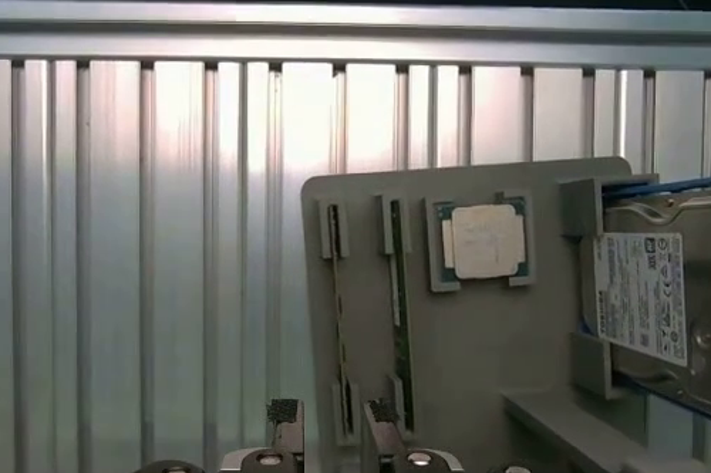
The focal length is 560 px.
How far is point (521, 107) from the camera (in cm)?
35.5
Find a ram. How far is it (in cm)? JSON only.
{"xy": [339, 314], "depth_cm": 34.2}
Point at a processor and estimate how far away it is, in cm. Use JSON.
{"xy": [481, 243], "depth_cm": 33.3}
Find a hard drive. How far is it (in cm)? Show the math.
Position in the image: (669, 298)
Endpoints: (669, 195), (669, 397)
Size in pixels = 397 - 195 = 202 px
Physical size ≈ 9.9 cm
Depth = focal length × physical size / size in pixels = 560 × 9.9 / 202 = 27.4 cm
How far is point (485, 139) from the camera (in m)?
0.353
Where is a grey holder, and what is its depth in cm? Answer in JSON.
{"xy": [475, 385], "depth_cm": 34.9}
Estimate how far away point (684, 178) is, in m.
0.358
